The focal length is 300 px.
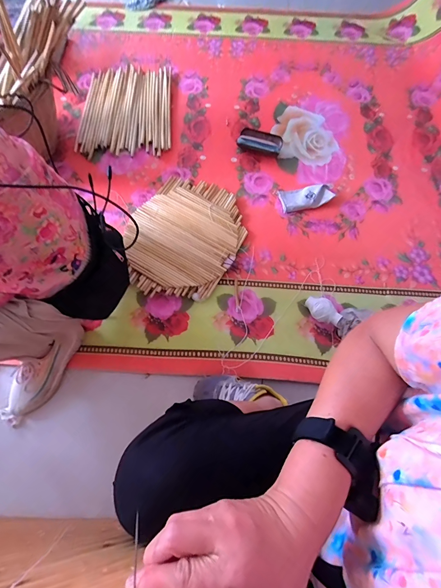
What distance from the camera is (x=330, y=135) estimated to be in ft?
3.720

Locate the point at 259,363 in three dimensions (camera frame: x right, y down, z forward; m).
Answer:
(0.099, 0.177, 0.772)

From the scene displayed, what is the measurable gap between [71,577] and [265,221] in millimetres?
912

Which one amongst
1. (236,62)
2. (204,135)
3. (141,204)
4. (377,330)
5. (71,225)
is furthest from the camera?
(236,62)

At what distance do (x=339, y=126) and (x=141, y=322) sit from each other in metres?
1.008

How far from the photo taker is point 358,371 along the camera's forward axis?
31.5 centimetres

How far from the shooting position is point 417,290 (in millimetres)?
895

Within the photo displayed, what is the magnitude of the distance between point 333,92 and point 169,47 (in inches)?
29.18

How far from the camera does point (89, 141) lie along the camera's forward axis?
43.05 inches

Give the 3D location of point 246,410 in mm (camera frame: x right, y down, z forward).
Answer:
(49, 217, 566)

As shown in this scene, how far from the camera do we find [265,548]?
22.7 cm

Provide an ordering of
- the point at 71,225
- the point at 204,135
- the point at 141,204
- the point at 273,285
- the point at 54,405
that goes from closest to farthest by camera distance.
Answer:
the point at 71,225
the point at 54,405
the point at 273,285
the point at 141,204
the point at 204,135

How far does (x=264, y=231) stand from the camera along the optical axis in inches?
37.92

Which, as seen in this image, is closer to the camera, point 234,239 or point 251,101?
point 234,239

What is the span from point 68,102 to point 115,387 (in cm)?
113.8

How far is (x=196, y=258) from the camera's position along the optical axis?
2.932 ft

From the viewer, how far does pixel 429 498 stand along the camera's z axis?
225 mm

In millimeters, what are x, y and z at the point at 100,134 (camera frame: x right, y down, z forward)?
(-437, -583, 1109)

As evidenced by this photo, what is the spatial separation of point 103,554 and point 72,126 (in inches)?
51.80

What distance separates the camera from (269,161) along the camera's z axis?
3.487ft

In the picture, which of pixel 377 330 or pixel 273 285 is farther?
pixel 273 285

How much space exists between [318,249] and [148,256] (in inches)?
20.46

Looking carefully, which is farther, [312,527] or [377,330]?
[377,330]
